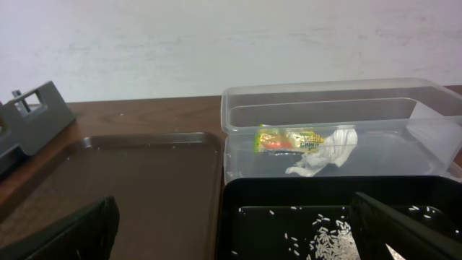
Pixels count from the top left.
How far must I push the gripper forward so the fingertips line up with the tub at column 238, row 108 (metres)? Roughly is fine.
0.29 metres.
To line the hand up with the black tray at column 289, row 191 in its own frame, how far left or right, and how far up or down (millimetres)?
Right by 75 millimetres and down by 121 millimetres.
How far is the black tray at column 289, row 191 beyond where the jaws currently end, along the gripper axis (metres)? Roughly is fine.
0.16 metres.
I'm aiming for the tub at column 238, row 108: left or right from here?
Right.
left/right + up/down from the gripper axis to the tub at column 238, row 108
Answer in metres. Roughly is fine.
Right by 0.01 metres and down by 0.06 metres.
